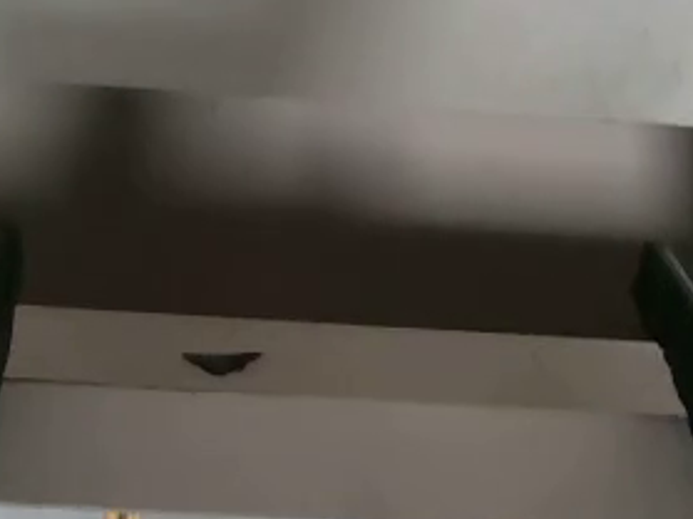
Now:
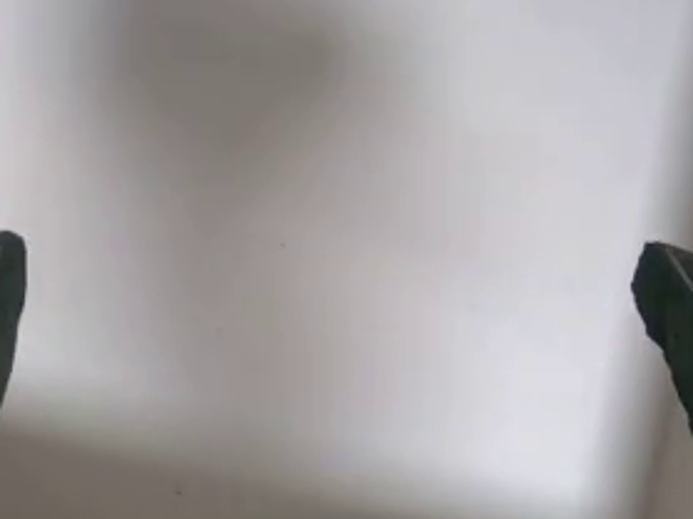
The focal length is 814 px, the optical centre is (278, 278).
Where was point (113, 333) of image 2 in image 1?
out of view
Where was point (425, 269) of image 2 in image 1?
out of view
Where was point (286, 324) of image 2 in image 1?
out of view
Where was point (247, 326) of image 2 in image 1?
out of view
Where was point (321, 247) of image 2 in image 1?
out of view
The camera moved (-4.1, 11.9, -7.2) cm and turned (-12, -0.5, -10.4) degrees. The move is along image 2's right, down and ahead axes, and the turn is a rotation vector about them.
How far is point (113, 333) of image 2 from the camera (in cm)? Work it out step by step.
Same point in image 1: out of view, so can't triangulate
Depth ≈ 33.5 cm
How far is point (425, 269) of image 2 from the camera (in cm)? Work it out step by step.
Same point in image 1: out of view, so can't triangulate
Depth ≈ 33.5 cm
